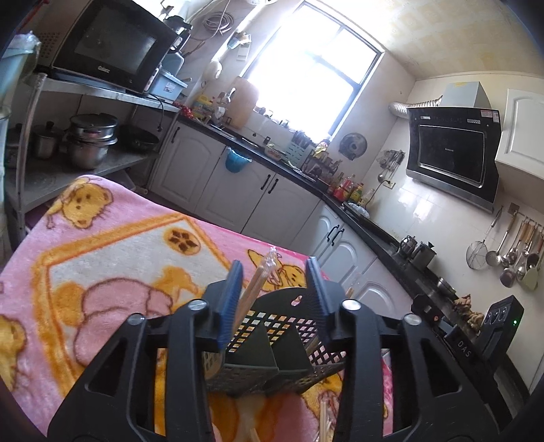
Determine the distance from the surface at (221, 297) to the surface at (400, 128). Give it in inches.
Around 97.2 inches.
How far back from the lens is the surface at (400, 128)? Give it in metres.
1.827 metres.
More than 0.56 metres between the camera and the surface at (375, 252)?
yes
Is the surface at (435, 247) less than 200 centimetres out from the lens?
yes
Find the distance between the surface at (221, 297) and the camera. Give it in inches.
Looks like 3.2 inches.
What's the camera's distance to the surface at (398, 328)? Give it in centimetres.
6.4 centimetres, roughly.
